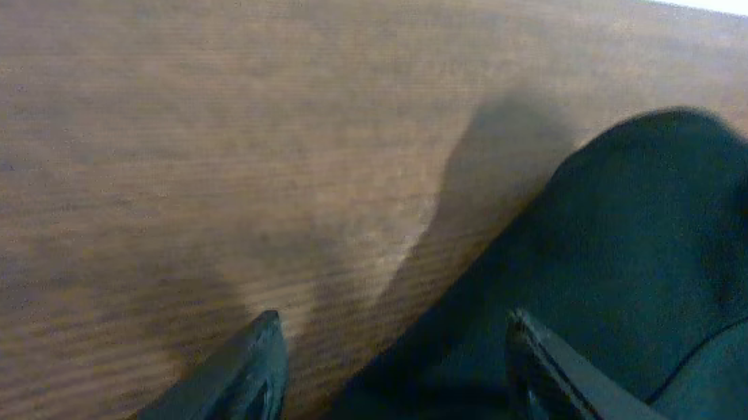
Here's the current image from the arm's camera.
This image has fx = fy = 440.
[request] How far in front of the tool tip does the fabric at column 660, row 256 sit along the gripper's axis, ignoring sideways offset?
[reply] Approx. 3.3 centimetres.
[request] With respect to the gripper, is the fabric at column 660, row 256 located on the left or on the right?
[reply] Right.
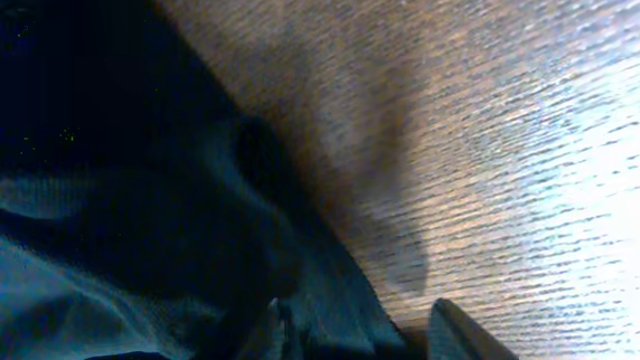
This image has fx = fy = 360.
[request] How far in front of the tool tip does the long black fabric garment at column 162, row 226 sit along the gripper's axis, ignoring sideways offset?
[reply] Approx. 1.8 centimetres.
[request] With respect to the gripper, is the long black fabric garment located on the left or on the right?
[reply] Left.
